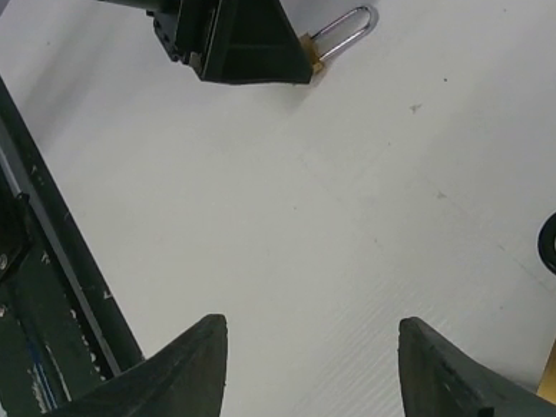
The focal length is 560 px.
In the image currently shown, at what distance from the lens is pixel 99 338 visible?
0.474 metres

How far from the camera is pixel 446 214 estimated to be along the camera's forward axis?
1.037 ft

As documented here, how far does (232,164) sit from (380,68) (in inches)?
5.08

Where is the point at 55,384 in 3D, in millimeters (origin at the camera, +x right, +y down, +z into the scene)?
(-190, 150, 477)

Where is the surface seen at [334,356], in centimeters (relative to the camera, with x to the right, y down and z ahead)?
(3.4, 8.9, 33.3)

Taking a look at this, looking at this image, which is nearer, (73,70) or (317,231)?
(317,231)

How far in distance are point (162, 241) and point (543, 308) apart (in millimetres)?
290

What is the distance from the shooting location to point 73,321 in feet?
1.600

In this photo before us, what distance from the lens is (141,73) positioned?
0.529 metres

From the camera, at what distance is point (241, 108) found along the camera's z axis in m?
0.439

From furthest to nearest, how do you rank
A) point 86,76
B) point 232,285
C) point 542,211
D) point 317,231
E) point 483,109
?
point 86,76 → point 232,285 → point 317,231 → point 483,109 → point 542,211

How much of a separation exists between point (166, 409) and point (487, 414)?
5.0cm

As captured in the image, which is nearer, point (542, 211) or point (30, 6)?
point (542, 211)

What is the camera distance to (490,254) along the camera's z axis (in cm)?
29.4

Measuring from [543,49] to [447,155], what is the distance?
0.252ft

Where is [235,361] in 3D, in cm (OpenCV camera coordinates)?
(-2.9, 10.4, 37.6)

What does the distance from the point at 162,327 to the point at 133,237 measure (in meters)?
0.088

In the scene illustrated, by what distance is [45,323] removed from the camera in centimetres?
51.1

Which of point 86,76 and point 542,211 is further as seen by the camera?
point 86,76

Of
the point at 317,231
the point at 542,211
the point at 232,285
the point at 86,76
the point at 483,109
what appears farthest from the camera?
the point at 86,76

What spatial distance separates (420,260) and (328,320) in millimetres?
69

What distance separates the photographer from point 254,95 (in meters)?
0.435

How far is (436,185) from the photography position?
0.325 m
